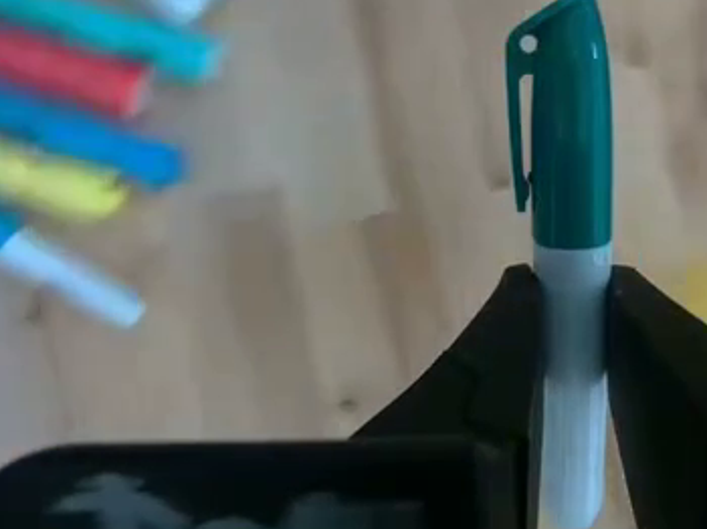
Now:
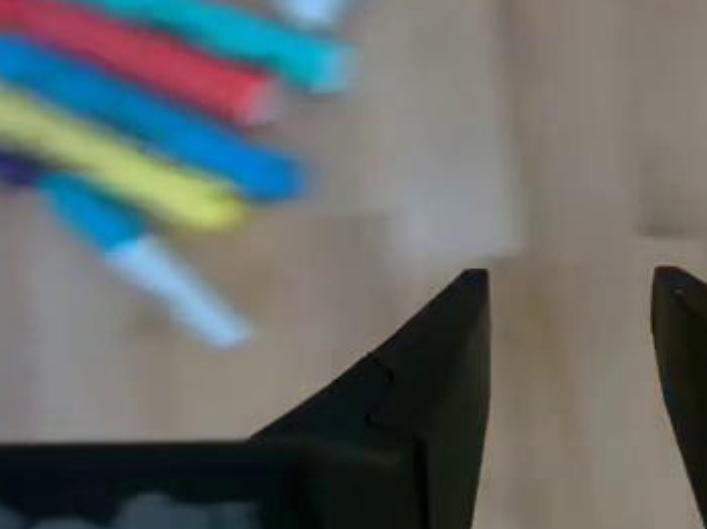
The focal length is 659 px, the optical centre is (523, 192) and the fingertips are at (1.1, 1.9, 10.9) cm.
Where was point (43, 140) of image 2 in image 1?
out of view
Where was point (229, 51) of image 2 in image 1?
[104, 47]
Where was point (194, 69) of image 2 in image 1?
[69, 66]
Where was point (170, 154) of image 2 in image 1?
[46, 149]
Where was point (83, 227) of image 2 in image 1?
out of view
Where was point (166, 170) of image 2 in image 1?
[43, 165]
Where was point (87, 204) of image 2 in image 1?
out of view
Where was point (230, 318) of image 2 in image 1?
[126, 300]
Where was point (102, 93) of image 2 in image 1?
out of view
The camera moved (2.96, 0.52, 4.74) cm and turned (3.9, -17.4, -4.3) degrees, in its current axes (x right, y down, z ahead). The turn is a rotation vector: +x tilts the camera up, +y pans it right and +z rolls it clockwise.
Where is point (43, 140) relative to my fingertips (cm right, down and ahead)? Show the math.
In image 1: out of view, so can't triangulate
Estimated depth: about 22.6 cm
Right of the camera: about -16.7 cm
Down from the camera: about -1.8 cm
From the fingertips = (right, down, depth) - fingertips = (-16.7, -1.8, 22.6) - (1.1, 1.9, 10.9) = (-17.8, -3.7, 11.7) cm
Would the fingertips close on that exact spot? no
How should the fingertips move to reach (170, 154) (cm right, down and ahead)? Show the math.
In image 1: (46, 149)
Lens distortion: small
Without the rotation = (46, 149) rotated by (-3.9, 17.4, 4.3) degrees = (306, 174)
Shift in x = 306 - 170 = 136 px
Pixels from centre = 306 - 523 = -217 px
Depth = (focal length * move right - pixels from centre * move ahead) / shift = (659 * 2.96 - (-217) * 4.74) / 136 = (1950.64 - (-1028.58)) / 136 = 2979.22 / 136 = 21.9 cm
Right of the camera = (x - centre x) * depth / focal length = (170 - 523) * 21.9 / 659 = -11.7 cm
Down from the camera = (y - centre y) * depth / focal length = (154 - 192) * 21.9 / 659 = -1.3 cm
From the fingertips = (right, down, depth) - fingertips = (-11.7, -1.3, 21.9) - (1.1, 1.9, 10.9) = (-12.8, -3.2, 11.0) cm
Would the fingertips close on that exact spot? no
